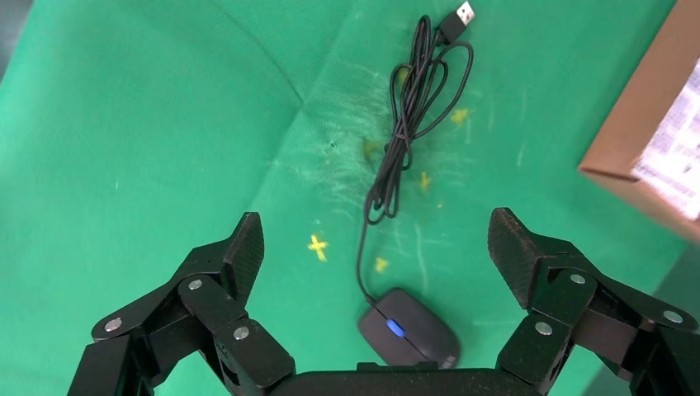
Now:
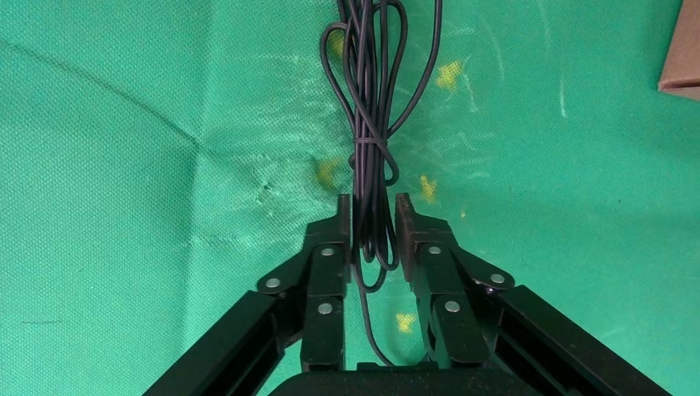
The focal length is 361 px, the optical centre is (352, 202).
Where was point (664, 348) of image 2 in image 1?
hidden
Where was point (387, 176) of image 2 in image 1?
[404, 163]
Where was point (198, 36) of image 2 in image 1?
[328, 42]
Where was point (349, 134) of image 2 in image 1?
[390, 130]
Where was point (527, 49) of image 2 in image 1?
[509, 117]
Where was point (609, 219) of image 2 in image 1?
hidden
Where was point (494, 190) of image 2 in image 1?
[463, 196]
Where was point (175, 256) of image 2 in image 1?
[260, 168]
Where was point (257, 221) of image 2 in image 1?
[318, 164]
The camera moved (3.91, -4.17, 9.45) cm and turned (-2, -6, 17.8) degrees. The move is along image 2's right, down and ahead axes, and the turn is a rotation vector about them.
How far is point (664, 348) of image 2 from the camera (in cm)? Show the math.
In image 1: hidden, so can't triangulate
Estimated depth ≈ 26.9 cm
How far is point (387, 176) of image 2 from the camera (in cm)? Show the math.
In image 1: (404, 163)
Lens distortion: small
Without the rotation = (404, 163) rotated by (2, 6, -17.8) degrees = (426, 129)
Parallax in y = 129 - 176 = -47 px
Pixels from centre = 129 - 202 = -73 px
Depth = (focal length * move down - pixels from centre * move ahead) / parallax = (361 * (-4.17) - (-73) * 9.45) / (-47) = (-1505.37 - (-689.85)) / (-47) = -815.52 / (-47) = 17.4 cm
